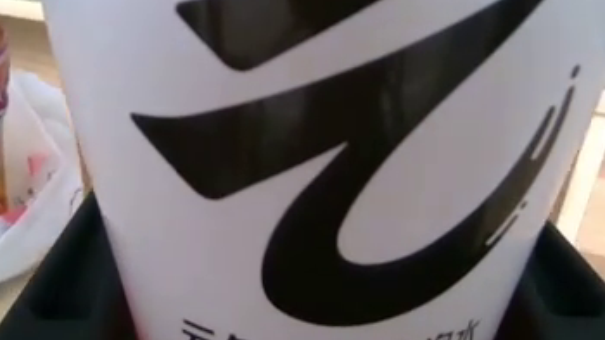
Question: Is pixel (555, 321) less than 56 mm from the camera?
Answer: No.

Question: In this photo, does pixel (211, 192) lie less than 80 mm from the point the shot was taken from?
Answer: Yes.

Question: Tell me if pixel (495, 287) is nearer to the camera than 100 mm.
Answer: Yes.

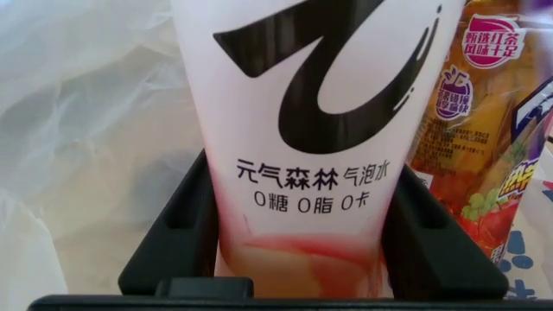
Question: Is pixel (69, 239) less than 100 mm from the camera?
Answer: No.

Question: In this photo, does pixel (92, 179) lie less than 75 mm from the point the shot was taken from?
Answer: No.

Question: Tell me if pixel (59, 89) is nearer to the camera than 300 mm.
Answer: Yes.

